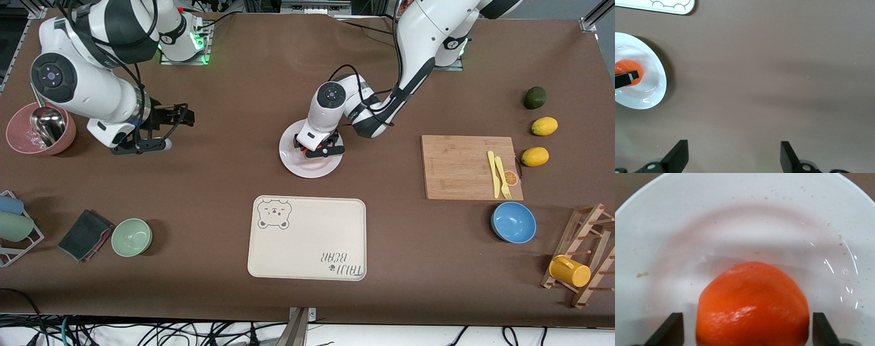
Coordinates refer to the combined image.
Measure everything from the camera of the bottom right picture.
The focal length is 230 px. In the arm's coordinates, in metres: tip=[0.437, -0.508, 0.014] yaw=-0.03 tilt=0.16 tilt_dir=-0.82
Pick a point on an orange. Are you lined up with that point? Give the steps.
Orange: pixel (753, 314)
Spot straight below the gripper: (748, 317)
Offset right in the image ~ 0.002 m
Offset up in the image ~ 0.028 m
Image right, in the arm's axes = (cos(yaw), sin(yaw)) = (cos(-0.03), sin(-0.03)) = (1.000, -0.030)
Image up, in the arm's axes = (-sin(yaw), cos(yaw)) = (0.030, 1.000)
Move = offset right * image right + offset up * image up = 0.002 * (1.000, -0.030) + 0.028 * (0.030, 1.000) = (0.003, 0.028) m
Goal = tip + move = (0.437, -0.508) + (0.003, 0.028) = (0.440, -0.480) m
Distance to move = sqrt(0.003**2 + 0.028**2) = 0.028 m
Lined up (within 0.02 m)? 0.028 >= 0.02, so no
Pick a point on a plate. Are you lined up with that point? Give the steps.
Plate: pixel (749, 189)
Spot straight below the gripper: (748, 317)
Offset right in the image ~ 0.004 m
Offset up in the image ~ 0.092 m
Image right, in the arm's axes = (cos(yaw), sin(yaw)) = (cos(-0.03), sin(-0.03)) = (1.000, -0.030)
Image up, in the arm's axes = (-sin(yaw), cos(yaw)) = (0.030, 1.000)
Move = offset right * image right + offset up * image up = 0.004 * (1.000, -0.030) + 0.092 * (0.030, 1.000) = (0.007, 0.092) m
Goal = tip + move = (0.437, -0.508) + (0.007, 0.092) = (0.444, -0.416) m
Distance to move = sqrt(0.007**2 + 0.092**2) = 0.092 m
Lined up (within 0.02 m)? 0.092 >= 0.02, so no
